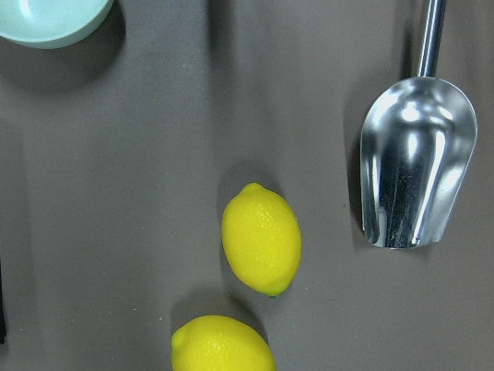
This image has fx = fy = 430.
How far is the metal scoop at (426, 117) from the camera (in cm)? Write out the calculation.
Real size ≈ 9.1 cm
Endpoints: (375, 100), (476, 134)
Size in pixels = √((476 - 375)² + (134 - 100)²) = 107 px
Distance from the camera = focal length · real size / size in pixels = 430 · 9.1 / 107 = 36.6 cm
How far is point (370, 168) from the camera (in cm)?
37.4
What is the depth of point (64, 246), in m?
0.38
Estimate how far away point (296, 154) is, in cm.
39.4
